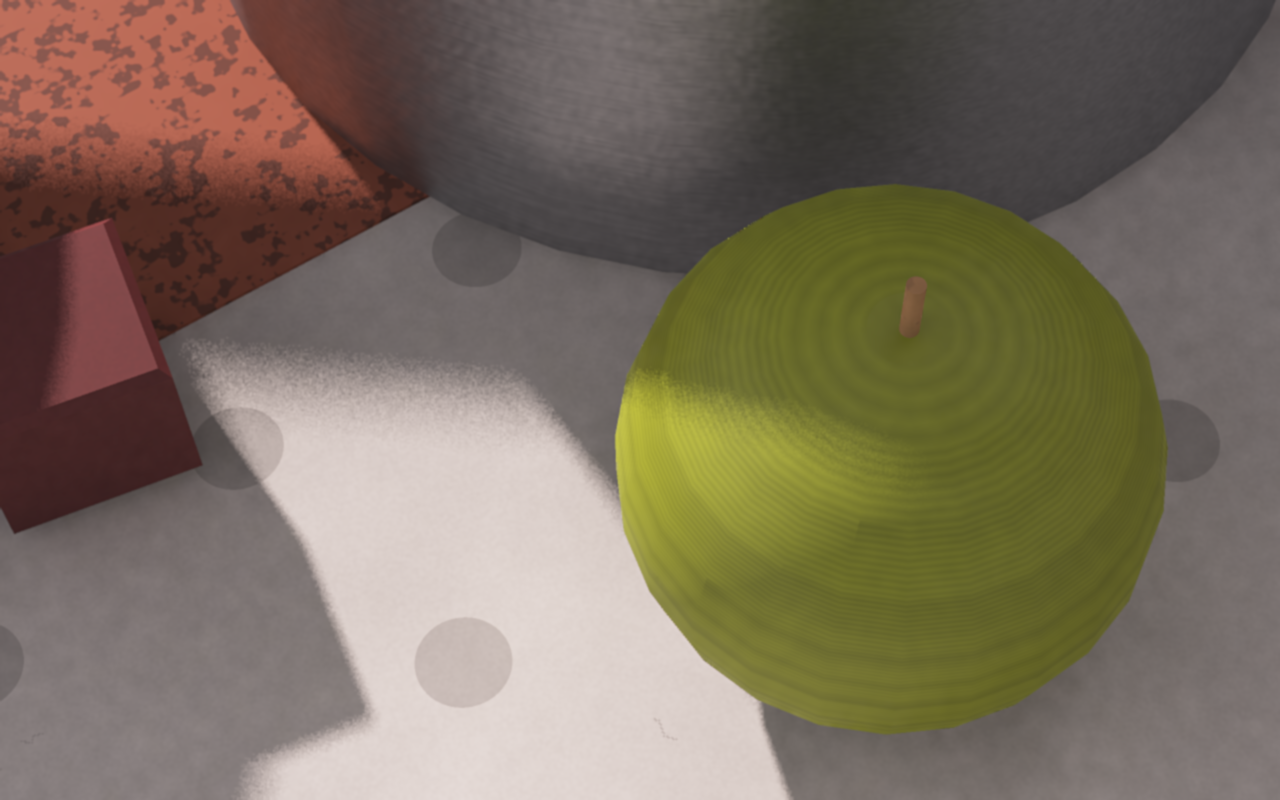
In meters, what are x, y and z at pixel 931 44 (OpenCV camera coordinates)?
(0.039, -0.048, 0.342)

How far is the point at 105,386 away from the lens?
350mm

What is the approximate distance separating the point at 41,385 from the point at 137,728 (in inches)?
1.99

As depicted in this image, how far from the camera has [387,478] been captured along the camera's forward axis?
0.376 meters

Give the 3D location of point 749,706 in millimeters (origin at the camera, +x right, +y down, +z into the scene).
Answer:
(16, 43, 358)

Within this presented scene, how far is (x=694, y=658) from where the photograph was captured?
1.187ft

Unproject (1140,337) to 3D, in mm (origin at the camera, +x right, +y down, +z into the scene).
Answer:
(77, -10, 387)

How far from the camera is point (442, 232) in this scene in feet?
1.305

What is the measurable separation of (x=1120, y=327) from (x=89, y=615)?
153 mm

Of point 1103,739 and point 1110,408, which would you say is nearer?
point 1110,408

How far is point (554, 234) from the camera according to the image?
39.1 centimetres

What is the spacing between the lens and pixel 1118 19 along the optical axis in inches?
13.97

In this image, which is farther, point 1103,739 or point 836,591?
point 1103,739

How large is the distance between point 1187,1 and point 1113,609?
9.5 centimetres

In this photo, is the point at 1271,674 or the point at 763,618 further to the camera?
the point at 1271,674

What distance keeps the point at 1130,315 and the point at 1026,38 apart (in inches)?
2.36

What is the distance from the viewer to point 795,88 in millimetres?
347

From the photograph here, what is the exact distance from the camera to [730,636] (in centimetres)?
32.0

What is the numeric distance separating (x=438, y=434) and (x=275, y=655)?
0.042 m

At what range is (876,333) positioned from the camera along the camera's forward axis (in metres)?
0.309

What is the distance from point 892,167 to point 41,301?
0.124 m
